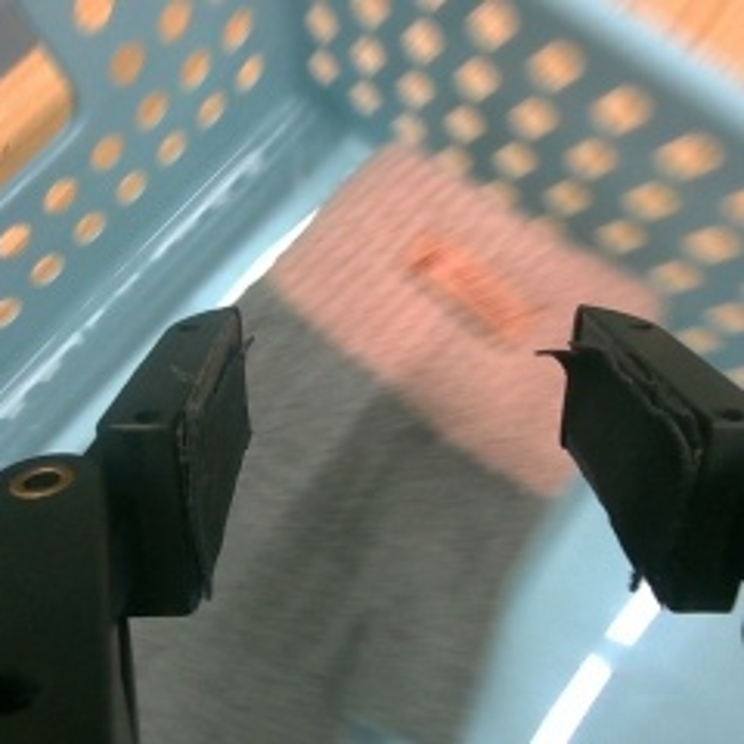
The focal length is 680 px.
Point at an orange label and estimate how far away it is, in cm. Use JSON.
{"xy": [451, 271], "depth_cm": 15.8}
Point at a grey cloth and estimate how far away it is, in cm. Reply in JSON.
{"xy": [379, 528], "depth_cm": 15.6}
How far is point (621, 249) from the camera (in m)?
0.15
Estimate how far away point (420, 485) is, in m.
0.16
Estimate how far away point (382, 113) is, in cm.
18.0
